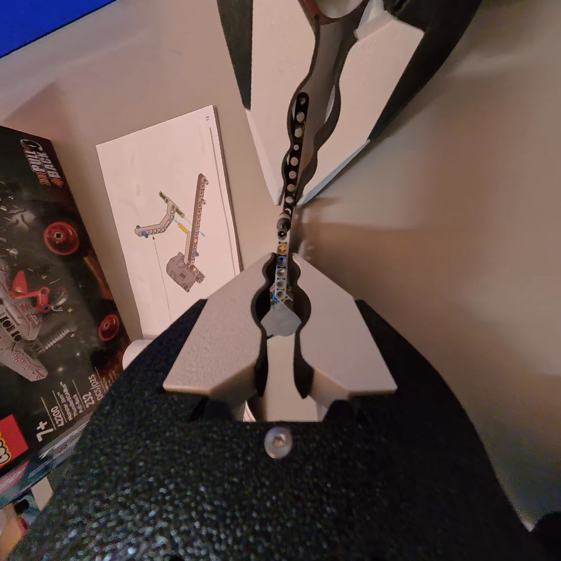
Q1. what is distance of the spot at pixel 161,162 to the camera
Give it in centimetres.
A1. approx. 20.7 centimetres

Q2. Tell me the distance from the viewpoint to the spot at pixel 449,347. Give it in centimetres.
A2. approx. 17.6 centimetres

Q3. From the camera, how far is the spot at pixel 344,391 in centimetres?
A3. approx. 6.4 centimetres

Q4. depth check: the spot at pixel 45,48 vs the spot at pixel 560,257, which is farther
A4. the spot at pixel 45,48

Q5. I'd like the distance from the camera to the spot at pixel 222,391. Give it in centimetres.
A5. approx. 6.4 centimetres

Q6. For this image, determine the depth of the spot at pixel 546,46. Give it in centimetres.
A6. approx. 12.9 centimetres

